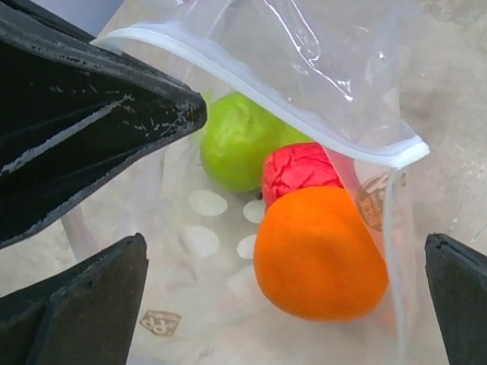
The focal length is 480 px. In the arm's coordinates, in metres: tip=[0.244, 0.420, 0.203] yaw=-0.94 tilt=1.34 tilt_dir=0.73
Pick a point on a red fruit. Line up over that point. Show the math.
Red fruit: at (297, 165)
Spot straight below the gripper: (400, 343)
Offset right in the image ≈ -0.031 m
Offset up in the image ≈ 0.086 m
Image right, in the arm's axes = (cos(yaw), sin(yaw)) = (cos(-0.94), sin(-0.94)) = (0.590, -0.808)
Image up, in the arm's axes = (-sin(yaw), cos(yaw)) = (0.808, 0.590)
Move = offset right × image right + offset up × image up = -0.031 × (0.590, -0.808) + 0.086 × (0.808, 0.590) = (0.051, 0.076) m
New position = tip + move = (0.244, 0.420) + (0.051, 0.076) = (0.295, 0.496) m
Distance to move = √(0.051² + 0.076²) = 0.092 m
Already lined up (within 0.02 m)? 0.092 ≥ 0.02, so no
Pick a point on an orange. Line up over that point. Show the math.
Orange: at (319, 266)
Spot straight below the gripper: (400, 343)
Offset right in the image ≈ -0.019 m
Offset up in the image ≈ 0.024 m
Image right, in the arm's axes = (cos(yaw), sin(yaw)) = (cos(-0.94), sin(-0.94)) = (0.590, -0.808)
Image up, in the arm's axes = (-sin(yaw), cos(yaw)) = (0.808, 0.590)
Move = offset right × image right + offset up × image up = -0.019 × (0.590, -0.808) + 0.024 × (0.808, 0.590) = (0.008, 0.030) m
New position = tip + move = (0.244, 0.420) + (0.008, 0.030) = (0.252, 0.450) m
Distance to move = √(0.008² + 0.030²) = 0.031 m
Already lined up (within 0.02 m)? 0.031 ≥ 0.02, so no
